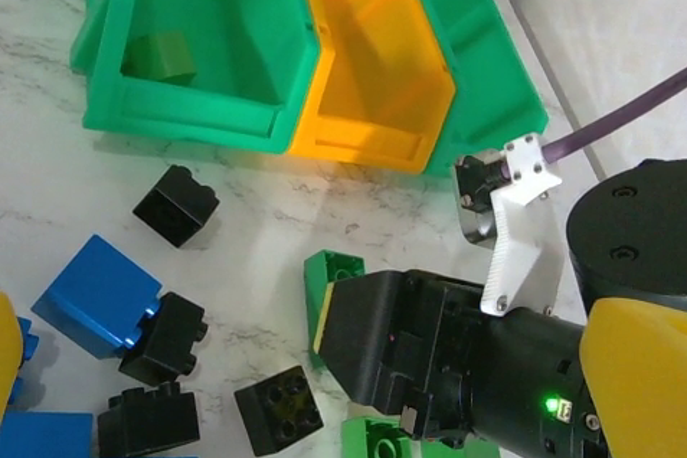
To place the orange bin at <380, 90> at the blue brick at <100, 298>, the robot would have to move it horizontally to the left in the image.
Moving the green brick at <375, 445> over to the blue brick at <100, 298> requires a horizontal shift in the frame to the left.
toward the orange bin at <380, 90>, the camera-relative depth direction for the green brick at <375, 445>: farther
